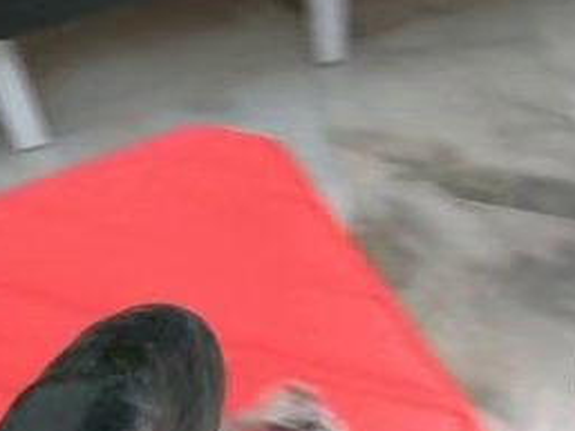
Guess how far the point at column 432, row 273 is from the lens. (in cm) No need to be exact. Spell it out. One hundred centimetres.
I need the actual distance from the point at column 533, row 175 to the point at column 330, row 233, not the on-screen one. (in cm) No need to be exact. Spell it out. Seventy-one centimetres.
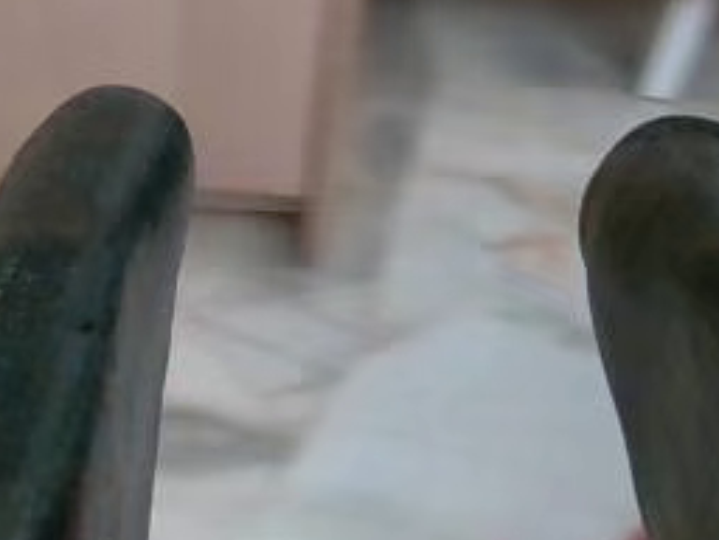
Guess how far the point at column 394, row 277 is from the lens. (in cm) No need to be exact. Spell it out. One hundred six centimetres.
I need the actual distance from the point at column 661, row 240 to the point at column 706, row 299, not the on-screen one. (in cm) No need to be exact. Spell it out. One centimetre.
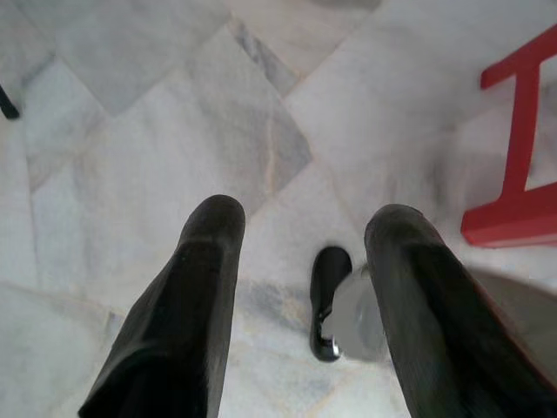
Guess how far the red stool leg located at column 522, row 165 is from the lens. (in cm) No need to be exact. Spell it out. Fifty-two centimetres.
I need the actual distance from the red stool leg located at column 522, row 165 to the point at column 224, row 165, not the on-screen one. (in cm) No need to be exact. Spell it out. Fifty centimetres.
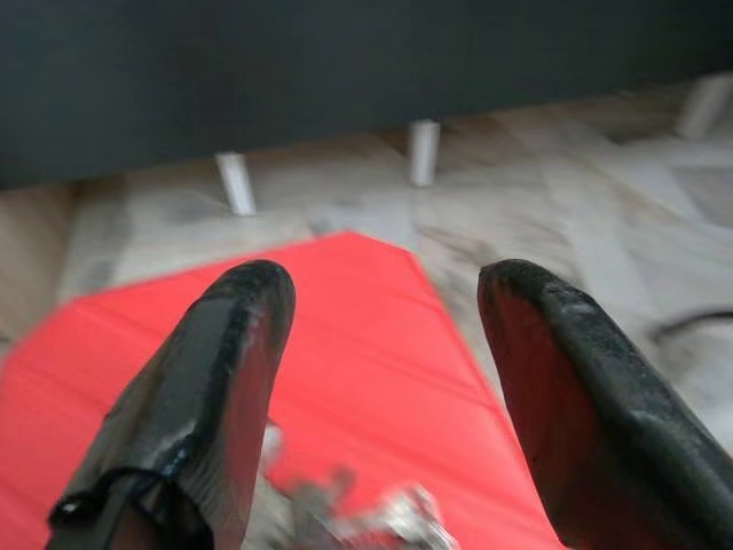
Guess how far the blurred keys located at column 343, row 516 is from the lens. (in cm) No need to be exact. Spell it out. Twenty-one centimetres.
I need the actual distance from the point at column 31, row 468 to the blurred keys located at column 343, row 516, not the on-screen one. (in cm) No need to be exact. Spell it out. Fifteen centimetres.
